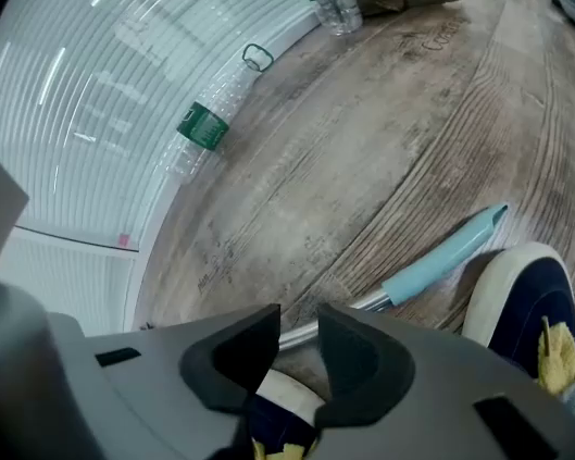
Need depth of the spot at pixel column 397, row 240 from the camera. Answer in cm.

12.3

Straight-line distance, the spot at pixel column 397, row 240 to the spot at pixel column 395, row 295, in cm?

4.6

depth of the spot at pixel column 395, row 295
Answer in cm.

11.0

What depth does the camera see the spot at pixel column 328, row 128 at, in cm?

18.0

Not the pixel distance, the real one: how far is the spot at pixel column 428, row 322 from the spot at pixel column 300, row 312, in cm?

12.0

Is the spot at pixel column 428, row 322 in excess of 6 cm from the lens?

Yes.

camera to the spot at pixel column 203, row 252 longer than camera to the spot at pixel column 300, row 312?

Yes.

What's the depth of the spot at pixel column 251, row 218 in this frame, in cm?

22.3

